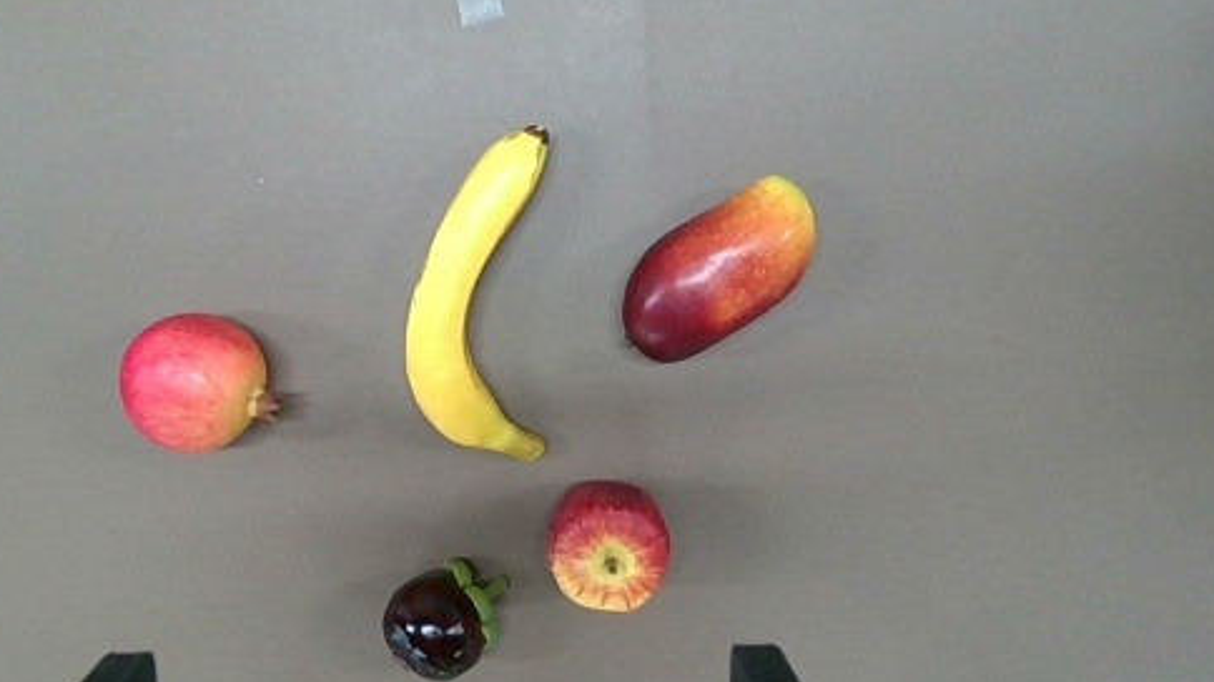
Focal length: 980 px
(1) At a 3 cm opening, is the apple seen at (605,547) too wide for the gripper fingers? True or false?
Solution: true
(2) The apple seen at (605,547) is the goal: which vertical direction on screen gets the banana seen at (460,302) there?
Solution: down
